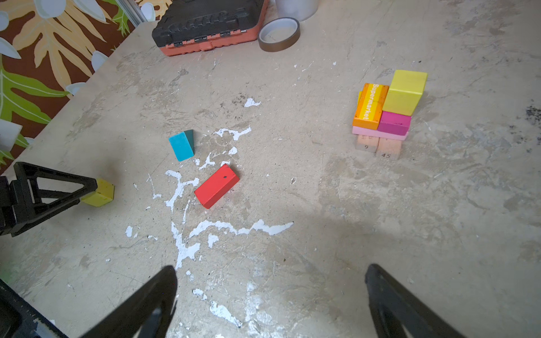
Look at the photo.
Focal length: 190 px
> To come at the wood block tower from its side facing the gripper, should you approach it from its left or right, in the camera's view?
left
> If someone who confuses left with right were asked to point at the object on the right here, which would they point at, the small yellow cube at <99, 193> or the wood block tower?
the small yellow cube
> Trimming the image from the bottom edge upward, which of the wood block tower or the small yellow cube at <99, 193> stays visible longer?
the wood block tower
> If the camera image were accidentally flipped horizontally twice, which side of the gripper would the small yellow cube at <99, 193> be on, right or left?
left
